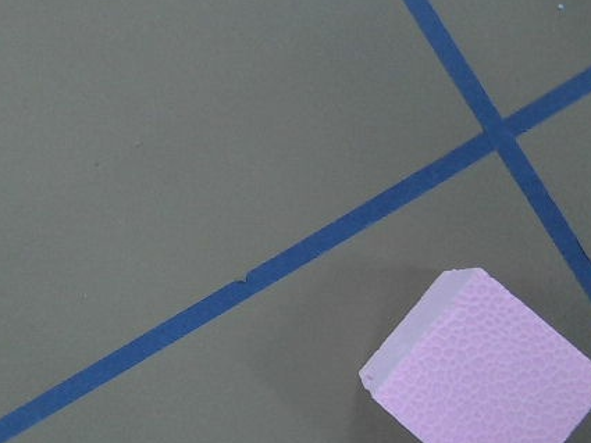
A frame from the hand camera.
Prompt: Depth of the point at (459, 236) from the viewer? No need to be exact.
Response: 11 in

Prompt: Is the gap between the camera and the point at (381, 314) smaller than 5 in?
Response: no

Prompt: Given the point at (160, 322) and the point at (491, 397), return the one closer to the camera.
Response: the point at (491, 397)

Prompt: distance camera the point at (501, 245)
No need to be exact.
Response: 11 in

